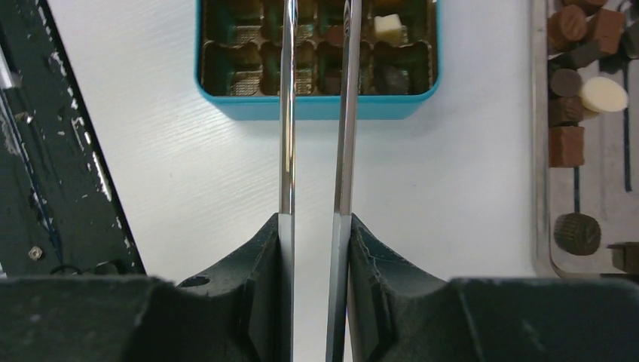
Quick one: depth of the spot at (187, 177)? Measure in cm.
=> 29.3 centimeters.
Where along the depth axis is the spot at (212, 107), counting from the camera? Measure in cm.
=> I'd estimate 29.5 centimeters.
The spot at (220, 160) — depth? Measure in cm.
=> Estimated at 29.3 centimeters.
depth of the spot at (161, 26)
Measure in cm.
=> The spot at (161, 26) sits about 29.9 centimeters away.
